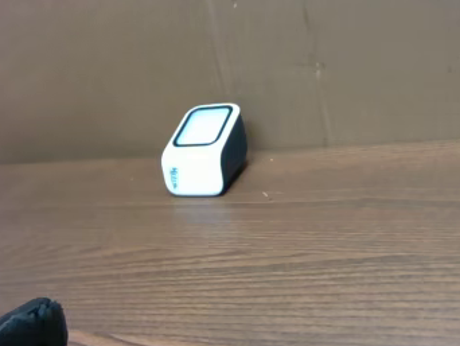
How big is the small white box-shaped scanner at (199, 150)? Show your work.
Real span ≈ 11.3 cm
Opposite edges: (164, 150), (246, 150)
Span in the image = 246 - 164 = 82 px
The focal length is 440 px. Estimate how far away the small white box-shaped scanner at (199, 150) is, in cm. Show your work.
Depth = focal length × real span / span in the image = 440 × 11.3 / 82 = 60.6 cm
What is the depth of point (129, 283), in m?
0.438
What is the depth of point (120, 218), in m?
0.570
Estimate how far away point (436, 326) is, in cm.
32.1
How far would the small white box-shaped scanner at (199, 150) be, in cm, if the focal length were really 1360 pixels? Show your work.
Depth = focal length × real span / span in the image = 1360 × 11.3 / 82 = 187.4 cm
